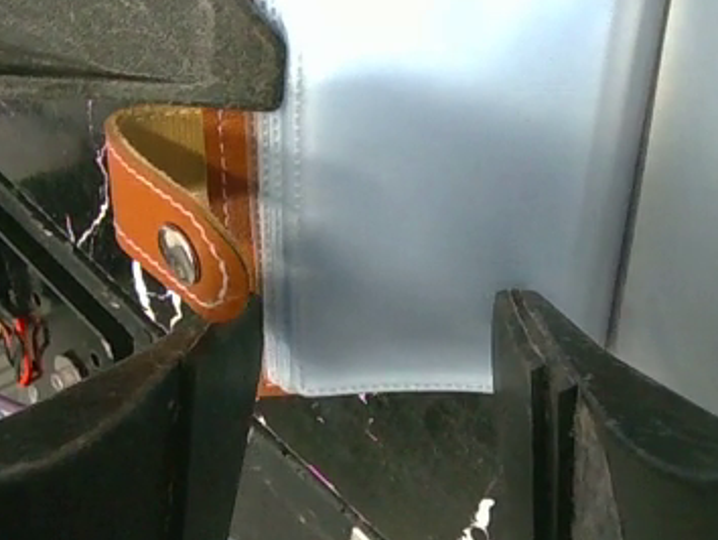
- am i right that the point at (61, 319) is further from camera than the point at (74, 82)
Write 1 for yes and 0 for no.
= 1
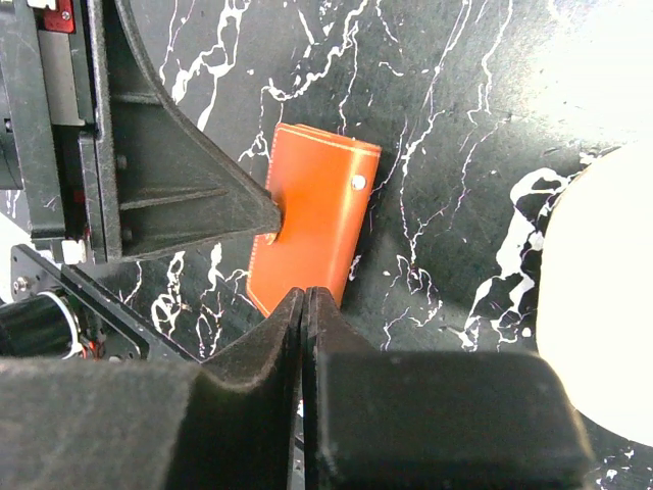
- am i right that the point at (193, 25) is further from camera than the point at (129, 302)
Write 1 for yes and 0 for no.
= 0
